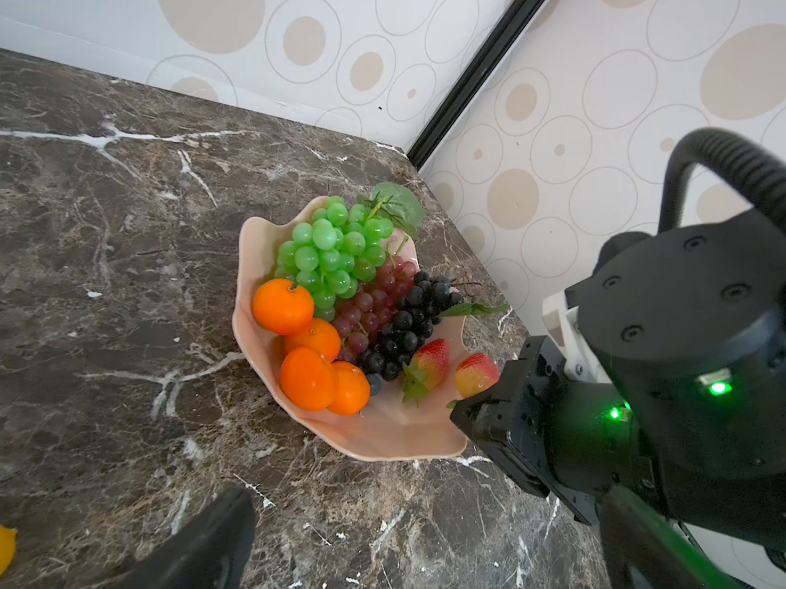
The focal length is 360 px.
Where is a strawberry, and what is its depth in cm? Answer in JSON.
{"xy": [425, 370], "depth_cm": 33.4}
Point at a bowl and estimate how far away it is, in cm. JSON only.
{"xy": [396, 430], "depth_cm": 30.4}
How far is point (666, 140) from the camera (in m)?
0.538
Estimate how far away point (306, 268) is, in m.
0.280
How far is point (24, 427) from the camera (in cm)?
19.1
